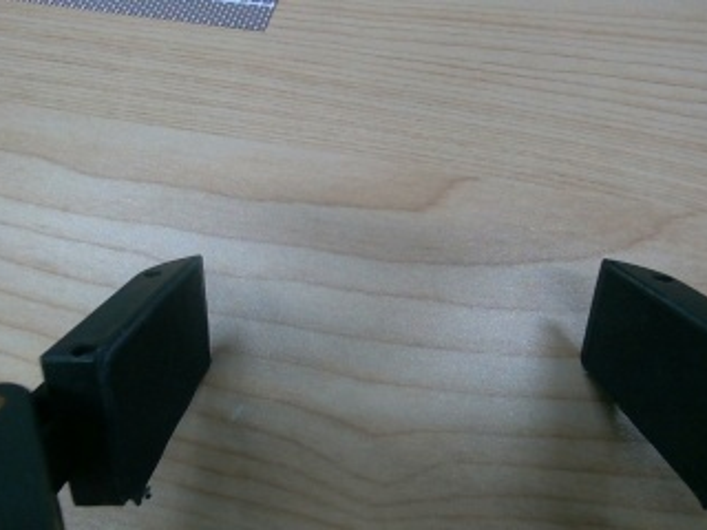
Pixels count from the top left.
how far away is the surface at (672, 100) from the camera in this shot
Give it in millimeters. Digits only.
136
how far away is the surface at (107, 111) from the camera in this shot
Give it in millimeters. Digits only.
134
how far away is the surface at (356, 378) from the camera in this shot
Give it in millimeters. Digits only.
99
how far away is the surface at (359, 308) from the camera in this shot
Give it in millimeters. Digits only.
107
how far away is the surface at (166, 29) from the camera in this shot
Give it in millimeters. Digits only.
151
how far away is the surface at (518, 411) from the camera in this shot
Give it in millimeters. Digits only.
96
